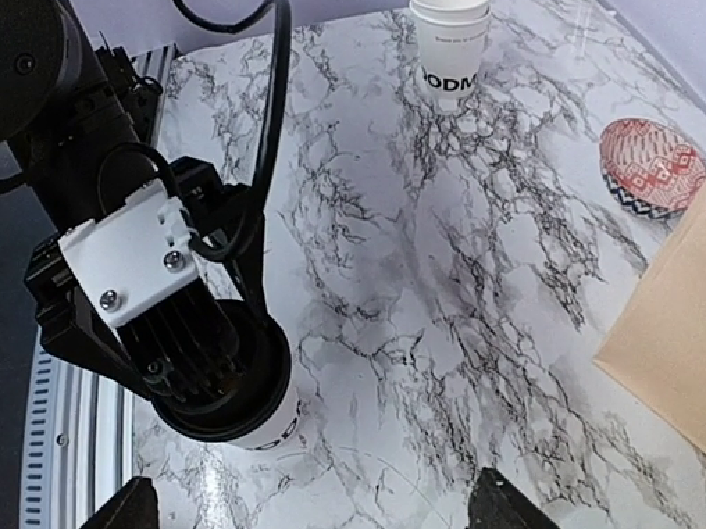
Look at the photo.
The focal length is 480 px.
Operator: Compute the distance along the gripper's forward axis from the finger tips to the paper bag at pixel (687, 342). Measure in inches. Round it.
Robot: approx. 5 inches
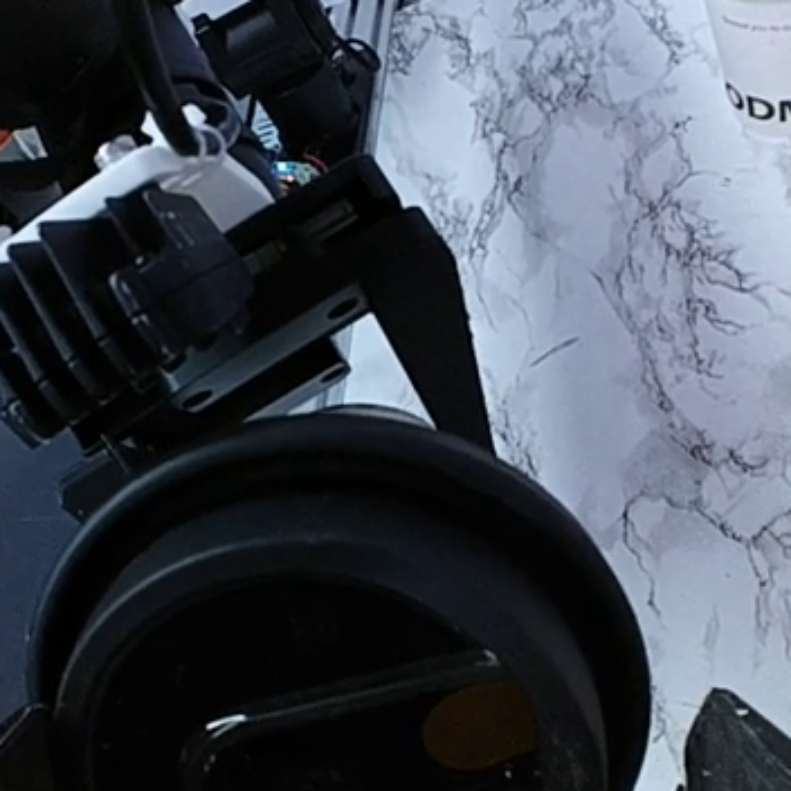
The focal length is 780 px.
Operator: Compute the distance along the gripper's forward axis from the finger tips to the white paper cup at pixel (776, 37). Measure in inches. Round it.
Robot: approx. 13 inches
